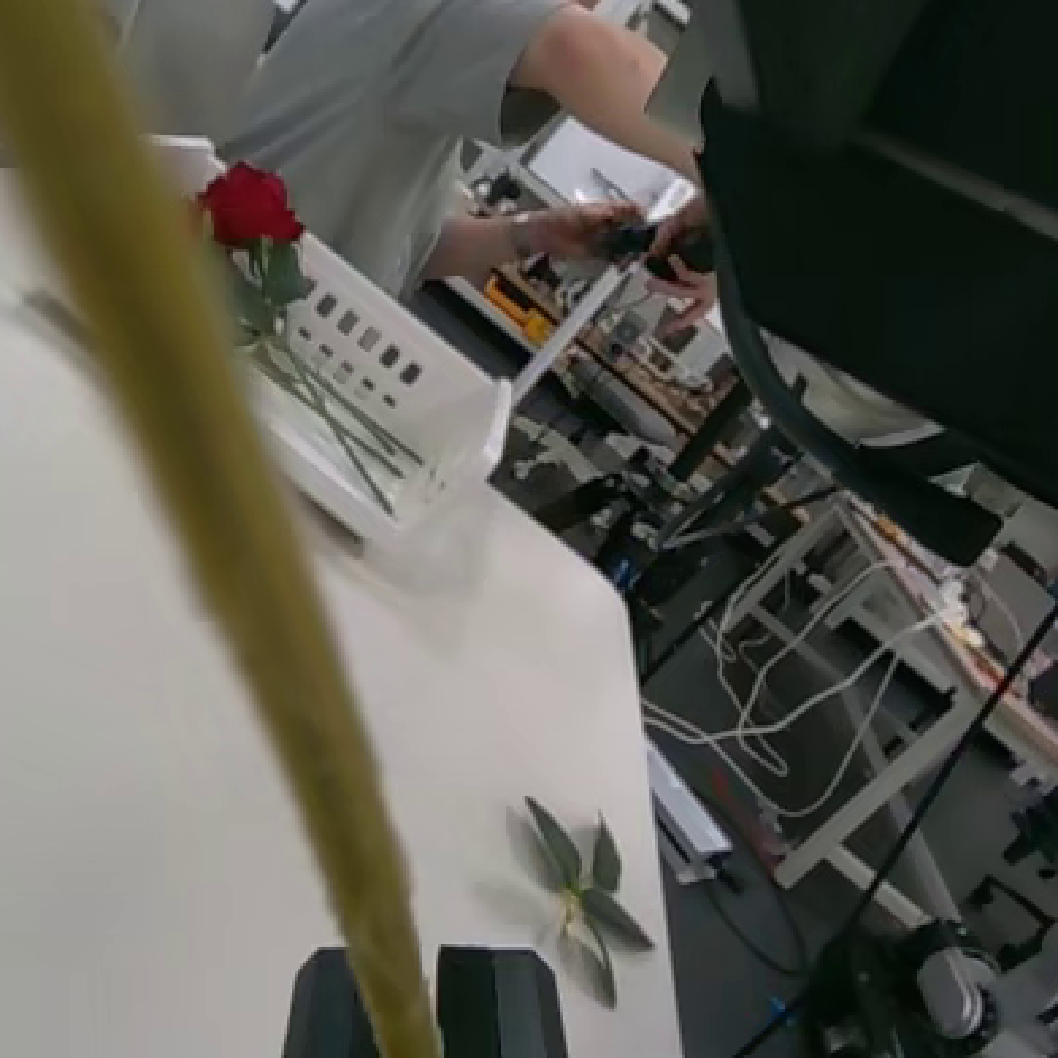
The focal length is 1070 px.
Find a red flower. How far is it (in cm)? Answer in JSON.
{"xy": [239, 207], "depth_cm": 85.2}
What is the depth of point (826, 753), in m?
3.785
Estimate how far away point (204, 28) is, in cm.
156.7
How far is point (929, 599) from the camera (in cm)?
293.0
